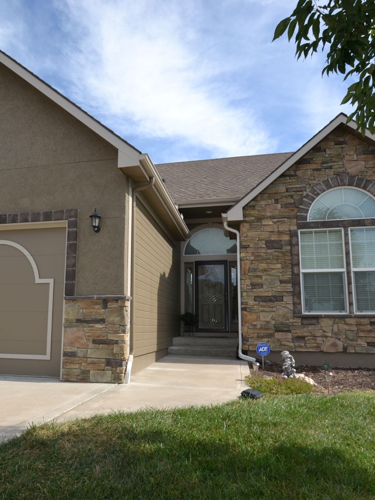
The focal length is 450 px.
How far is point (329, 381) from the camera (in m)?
6.51
